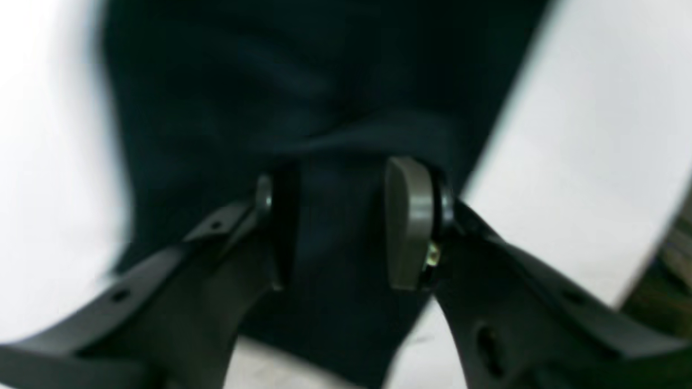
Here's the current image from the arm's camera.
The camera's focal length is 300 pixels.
the t-shirt at (323,104) depth value	160 millimeters
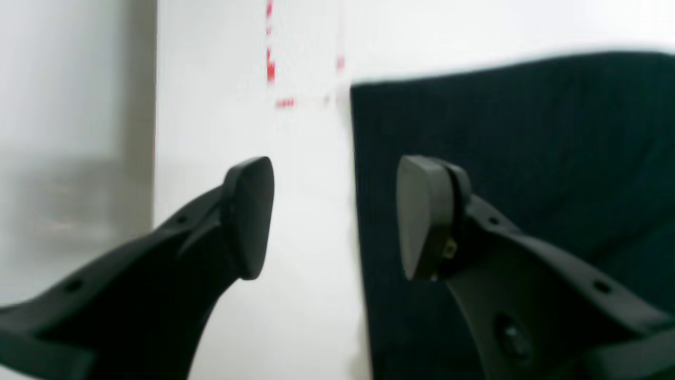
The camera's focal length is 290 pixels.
the point at (562,158) depth value	228 millimeters
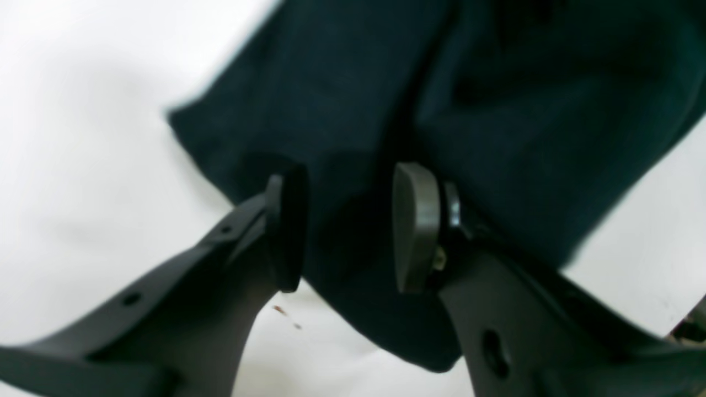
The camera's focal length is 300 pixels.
the table at (83,138) depth value	161 millimeters
